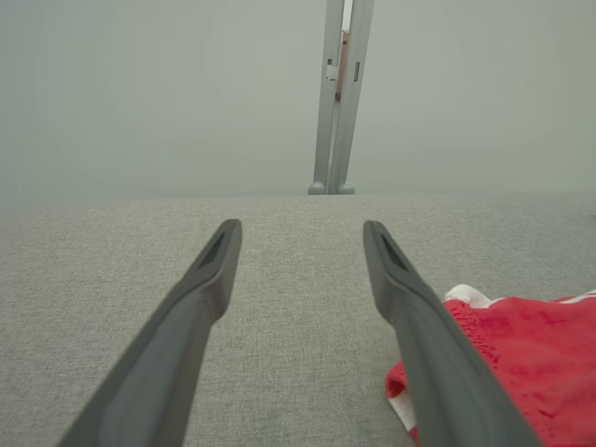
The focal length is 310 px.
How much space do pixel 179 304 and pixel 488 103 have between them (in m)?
0.77

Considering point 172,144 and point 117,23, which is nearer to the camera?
point 117,23

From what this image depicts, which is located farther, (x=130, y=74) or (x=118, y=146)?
(x=118, y=146)

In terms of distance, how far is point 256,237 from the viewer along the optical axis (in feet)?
0.98

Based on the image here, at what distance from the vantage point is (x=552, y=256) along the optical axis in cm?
29.7

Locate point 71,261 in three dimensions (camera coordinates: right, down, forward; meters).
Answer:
(-0.198, 0.033, 0.259)

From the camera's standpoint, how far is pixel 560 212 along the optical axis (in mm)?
387

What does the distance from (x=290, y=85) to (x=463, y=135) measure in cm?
40.5

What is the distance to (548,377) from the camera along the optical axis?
0.552 ft

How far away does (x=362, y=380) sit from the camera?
184 millimetres

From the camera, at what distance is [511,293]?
0.25m

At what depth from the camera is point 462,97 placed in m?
0.63

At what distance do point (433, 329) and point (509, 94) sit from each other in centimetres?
77.0

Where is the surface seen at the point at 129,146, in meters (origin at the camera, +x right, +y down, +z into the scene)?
(-0.348, -0.159, 0.612)

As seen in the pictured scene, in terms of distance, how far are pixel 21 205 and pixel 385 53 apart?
0.84 meters

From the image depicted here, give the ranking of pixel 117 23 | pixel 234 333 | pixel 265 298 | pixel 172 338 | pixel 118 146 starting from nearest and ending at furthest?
1. pixel 172 338
2. pixel 234 333
3. pixel 265 298
4. pixel 117 23
5. pixel 118 146

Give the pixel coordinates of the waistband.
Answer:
(473, 310)

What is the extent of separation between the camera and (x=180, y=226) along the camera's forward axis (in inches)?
12.27
